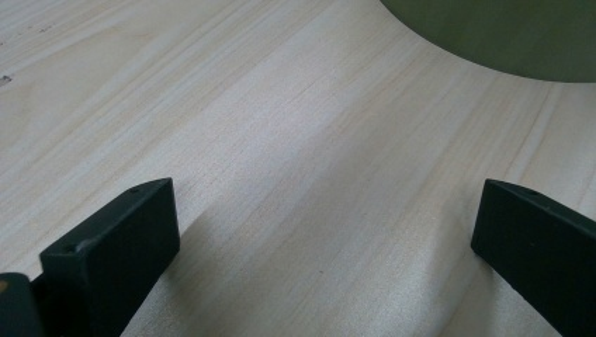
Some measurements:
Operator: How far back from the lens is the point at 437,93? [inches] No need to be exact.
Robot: 5 inches.
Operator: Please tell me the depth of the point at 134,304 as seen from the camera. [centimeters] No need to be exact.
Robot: 6 centimeters.
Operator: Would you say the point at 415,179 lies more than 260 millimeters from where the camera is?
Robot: No.
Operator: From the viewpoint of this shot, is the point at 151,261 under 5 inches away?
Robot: Yes.
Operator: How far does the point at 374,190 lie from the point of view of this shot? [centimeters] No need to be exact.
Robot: 11 centimeters.
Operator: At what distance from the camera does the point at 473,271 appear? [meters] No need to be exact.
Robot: 0.10 meters.
